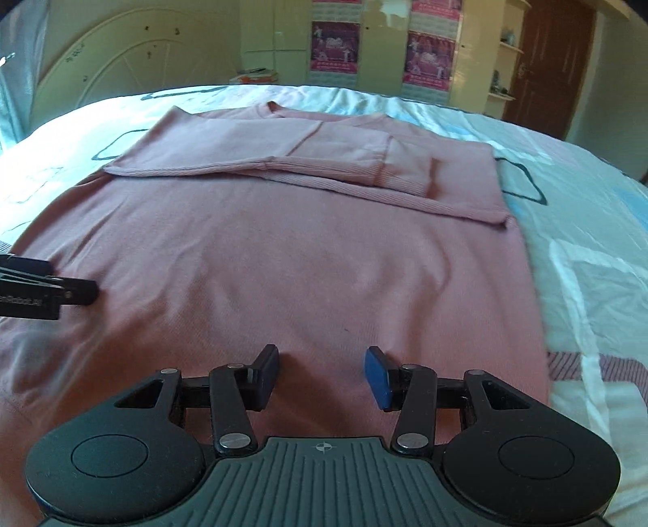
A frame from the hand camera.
Prompt: Please tell me the depth of point [117, 317] as seen from the camera. Measure in centimeters. No need to be exact.
Response: 16

Prompt: what is distance of point [536, 359] to the camera
Measure in centimeters. No need to be exact.
Response: 15

Prompt: I need to know which of point [266, 46] and point [194, 250] is farther from the camera.
Response: point [266, 46]

Prompt: dist point [266, 46] to point [536, 359] in centimeters? No need to be exact.
Response: 271

Prompt: From where the camera stands, is point [418, 250] or point [108, 329] closer?
Response: point [108, 329]

Prompt: Estimate the real-world distance between point [108, 329] and point [117, 317]. Measure in centimeters. No need to be exact.
Response: 1

Prompt: At what distance from the camera does point [192, 74] appear in centimeters? No need to be exact.
Response: 144

Prompt: Let me check the distance from point [192, 74] to point [418, 250]. Measure in centimeters. No need to be exact.
Response: 198

